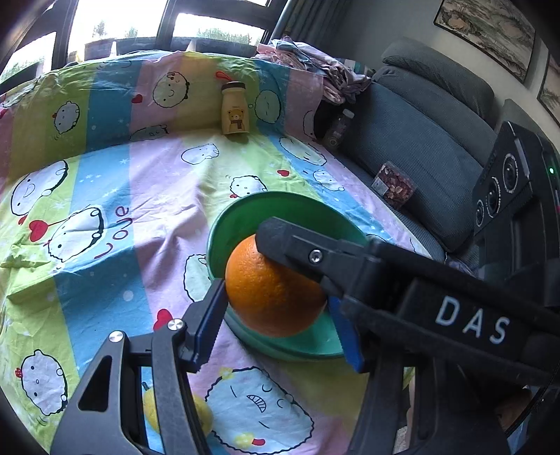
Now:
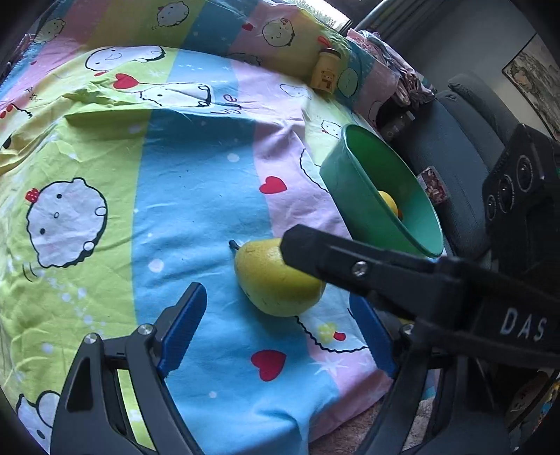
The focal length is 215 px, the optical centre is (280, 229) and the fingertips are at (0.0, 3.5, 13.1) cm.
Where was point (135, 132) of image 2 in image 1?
[52, 299]
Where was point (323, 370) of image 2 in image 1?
out of view
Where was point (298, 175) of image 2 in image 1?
[183, 300]
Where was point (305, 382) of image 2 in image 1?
out of view
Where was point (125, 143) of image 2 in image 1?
[51, 310]
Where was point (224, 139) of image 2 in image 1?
[115, 280]
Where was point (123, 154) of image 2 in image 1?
[53, 320]
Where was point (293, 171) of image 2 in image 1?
[178, 296]
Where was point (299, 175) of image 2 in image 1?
[183, 300]
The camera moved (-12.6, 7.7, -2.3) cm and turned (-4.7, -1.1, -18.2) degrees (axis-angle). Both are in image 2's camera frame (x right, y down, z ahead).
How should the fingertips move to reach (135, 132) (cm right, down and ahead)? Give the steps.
In image 1: (52, 299)
Lens distortion: too large to triangulate
Depth by eye ~ 15.2 cm
Right of the camera ~ -13.5 cm
Down from the camera ~ -9.0 cm
Offset = (right, down, depth) - fingertips = (-13.5, -9.0, 15.2) - (0.0, 3.5, 13.1) = (-13.5, -12.5, 2.1) cm
Between the fingers? no
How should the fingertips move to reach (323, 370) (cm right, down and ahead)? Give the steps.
In image 1: out of view, so can't triangulate
Depth by eye ~ 12.5 cm
Right of the camera ~ 3.0 cm
Down from the camera ~ 9.9 cm
Offset = (right, down, depth) - fingertips = (3.0, 9.9, 12.5) - (0.0, 3.5, 13.1) = (3.0, 6.4, -0.6) cm
Between the fingers? no
